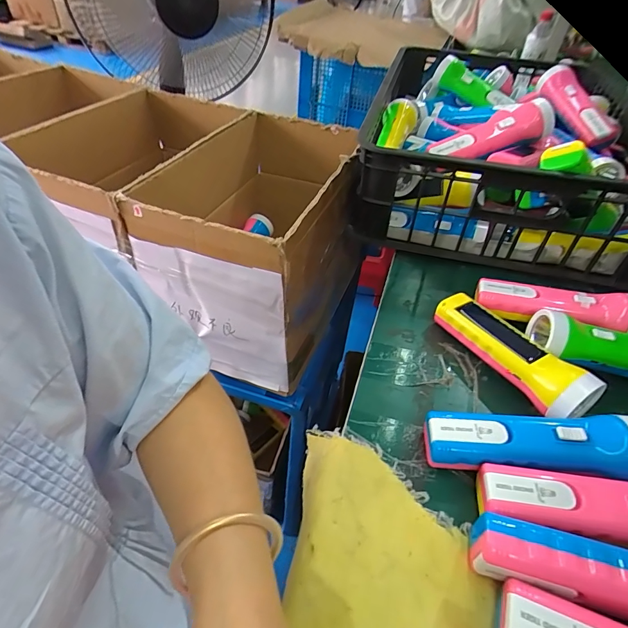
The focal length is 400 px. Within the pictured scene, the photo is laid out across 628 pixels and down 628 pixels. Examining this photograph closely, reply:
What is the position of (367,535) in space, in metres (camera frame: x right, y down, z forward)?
(0.039, 0.160, 0.286)

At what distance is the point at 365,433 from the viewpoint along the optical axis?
0.35 m

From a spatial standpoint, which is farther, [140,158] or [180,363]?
[140,158]

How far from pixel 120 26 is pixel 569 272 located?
2.955 feet

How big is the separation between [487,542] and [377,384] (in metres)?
0.16

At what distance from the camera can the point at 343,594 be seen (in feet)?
0.86

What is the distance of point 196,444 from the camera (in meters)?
0.26

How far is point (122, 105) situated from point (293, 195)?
14.44 inches

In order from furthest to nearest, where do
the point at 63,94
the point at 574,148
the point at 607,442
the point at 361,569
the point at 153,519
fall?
the point at 63,94 > the point at 574,148 > the point at 153,519 > the point at 607,442 > the point at 361,569

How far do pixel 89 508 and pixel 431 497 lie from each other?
23.6 centimetres

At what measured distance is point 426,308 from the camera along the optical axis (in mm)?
462

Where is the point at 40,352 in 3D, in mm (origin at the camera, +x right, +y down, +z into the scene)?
(-128, 18, 186)

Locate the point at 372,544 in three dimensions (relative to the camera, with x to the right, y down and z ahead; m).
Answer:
(0.041, 0.164, 0.282)

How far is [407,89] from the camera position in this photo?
798 millimetres

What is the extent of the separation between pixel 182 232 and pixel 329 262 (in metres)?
0.21

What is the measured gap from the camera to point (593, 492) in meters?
0.28

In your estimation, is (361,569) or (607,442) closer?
(361,569)

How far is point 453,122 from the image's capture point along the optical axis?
2.111ft

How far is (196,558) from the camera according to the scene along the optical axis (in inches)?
8.04

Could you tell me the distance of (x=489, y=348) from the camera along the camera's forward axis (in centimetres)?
38.5

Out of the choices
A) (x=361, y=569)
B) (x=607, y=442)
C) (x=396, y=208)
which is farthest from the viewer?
(x=396, y=208)

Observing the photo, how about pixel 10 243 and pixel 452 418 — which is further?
pixel 452 418

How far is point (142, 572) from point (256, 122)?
656 mm
